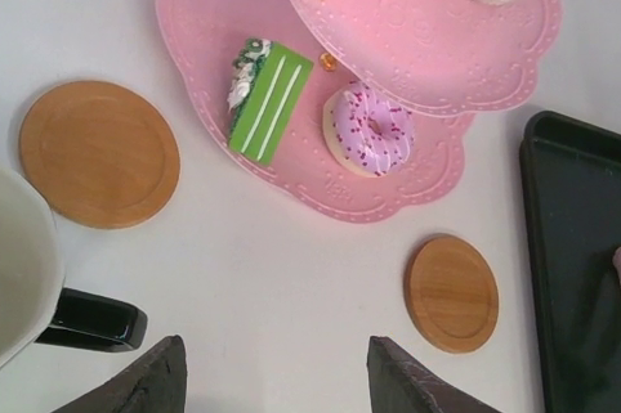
Prompt: i need the depth for the green cake slice at 273,68
Answer in centimeters. Use a full sentence.
Response: The depth of the green cake slice at 273,68 is 33.6 centimetres.

Prompt: Relative to the gripper, how far over to the left or right is the green cake slice at 273,68? Answer in centimeters. Use a full sentence.
Response: The lateral offset of the green cake slice at 273,68 from the gripper fingertips is 0.3 centimetres left.

